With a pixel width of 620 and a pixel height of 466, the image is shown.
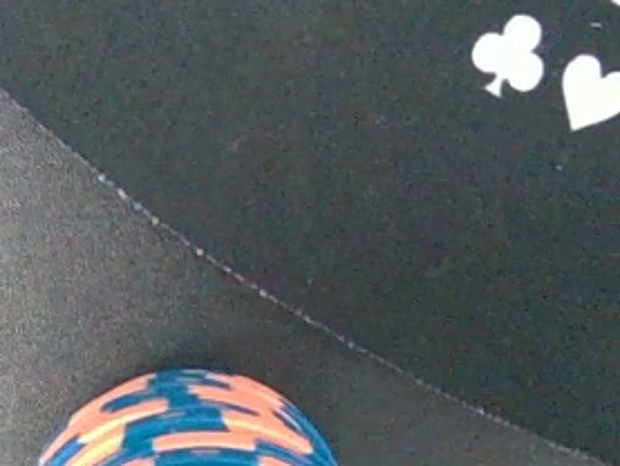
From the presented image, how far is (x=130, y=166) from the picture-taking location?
0.105m

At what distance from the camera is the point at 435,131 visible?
11.0 centimetres

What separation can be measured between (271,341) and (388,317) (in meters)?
0.015

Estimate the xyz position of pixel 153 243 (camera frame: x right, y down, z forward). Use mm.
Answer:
(-20, 1, 109)

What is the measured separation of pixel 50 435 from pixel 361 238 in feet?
0.157

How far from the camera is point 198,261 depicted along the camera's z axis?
110 millimetres

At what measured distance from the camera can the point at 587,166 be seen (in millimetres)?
113

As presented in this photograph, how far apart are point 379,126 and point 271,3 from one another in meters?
0.019

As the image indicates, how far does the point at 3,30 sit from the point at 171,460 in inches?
2.11

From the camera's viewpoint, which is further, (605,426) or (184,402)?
(605,426)

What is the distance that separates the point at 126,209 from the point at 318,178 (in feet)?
0.078

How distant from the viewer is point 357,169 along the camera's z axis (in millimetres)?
109

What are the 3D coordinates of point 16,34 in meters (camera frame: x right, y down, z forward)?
(-0.034, -0.023, 0.100)

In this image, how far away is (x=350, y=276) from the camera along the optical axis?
11.1 cm

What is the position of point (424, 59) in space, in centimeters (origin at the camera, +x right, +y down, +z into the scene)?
(1.3, -2.0, 10.8)

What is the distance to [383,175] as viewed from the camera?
11.0 centimetres

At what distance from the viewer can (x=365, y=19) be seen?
0.349ft

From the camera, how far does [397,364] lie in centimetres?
11.4

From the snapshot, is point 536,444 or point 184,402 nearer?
point 184,402
